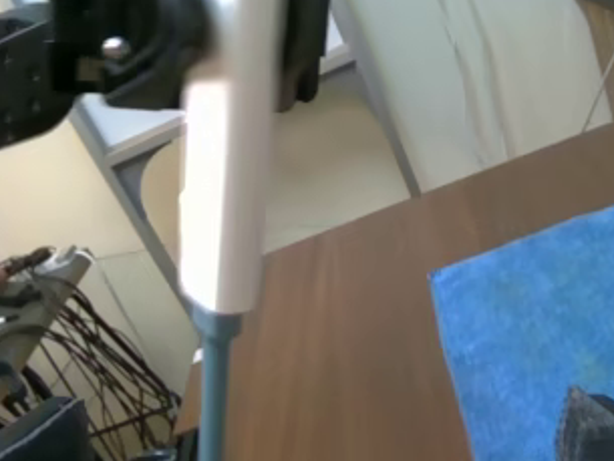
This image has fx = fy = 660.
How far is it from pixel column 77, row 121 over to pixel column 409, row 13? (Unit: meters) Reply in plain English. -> Roughly 0.81 metres.
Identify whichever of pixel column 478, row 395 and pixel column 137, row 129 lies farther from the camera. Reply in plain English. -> I'd go with pixel column 137, row 129.
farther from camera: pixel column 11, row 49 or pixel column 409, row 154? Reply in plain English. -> Probably pixel column 409, row 154.
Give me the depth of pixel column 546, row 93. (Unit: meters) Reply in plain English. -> 1.68 metres or so.
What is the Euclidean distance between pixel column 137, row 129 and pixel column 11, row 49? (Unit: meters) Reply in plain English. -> It comes to 1.23 metres.
